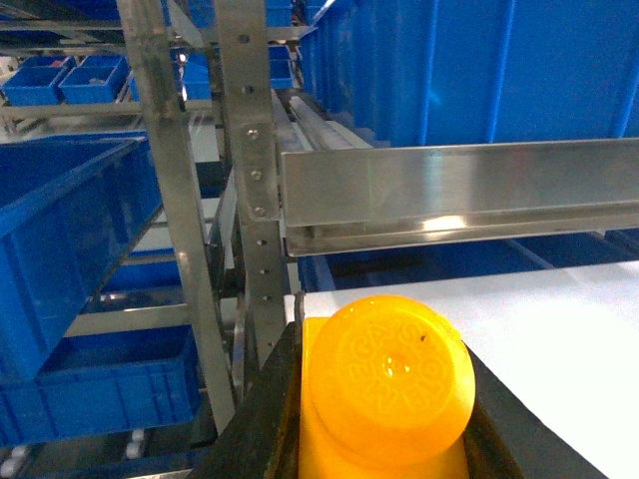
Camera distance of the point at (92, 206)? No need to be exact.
22 in
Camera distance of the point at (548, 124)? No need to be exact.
15 in
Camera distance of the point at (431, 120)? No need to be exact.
14 in
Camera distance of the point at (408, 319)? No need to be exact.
3 in
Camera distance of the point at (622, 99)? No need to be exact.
15 in
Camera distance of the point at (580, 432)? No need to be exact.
13 in
